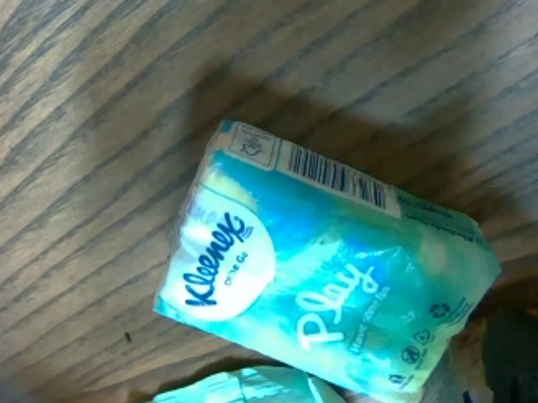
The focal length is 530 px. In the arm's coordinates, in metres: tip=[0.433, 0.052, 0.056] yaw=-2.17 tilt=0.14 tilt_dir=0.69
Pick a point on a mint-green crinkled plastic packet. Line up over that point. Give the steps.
Mint-green crinkled plastic packet: pixel (328, 271)
Going straight down, the gripper lands at: (250, 227)
Error right in the image ≈ 0.019 m
Error up in the image ≈ -0.010 m
Image right, in the arm's axes = (cos(yaw), sin(yaw)) = (cos(-2.17), sin(-2.17)) = (-0.564, -0.826)
Image up, in the arm's axes = (-sin(yaw), cos(yaw)) = (0.826, -0.564)
Move = error right × image right + error up × image up = 0.019 × (-0.564, -0.826) + (-0.010) × (0.826, -0.564) = (-0.019, -0.010) m
New position = tip + move = (0.433, 0.052) + (-0.019, -0.010) = (0.414, 0.042) m
Distance to move = √((-0.019)² + (-0.010)²) = 0.021 m
Already lined up (within 0.02 m)? 0.021 ≥ 0.02, so no
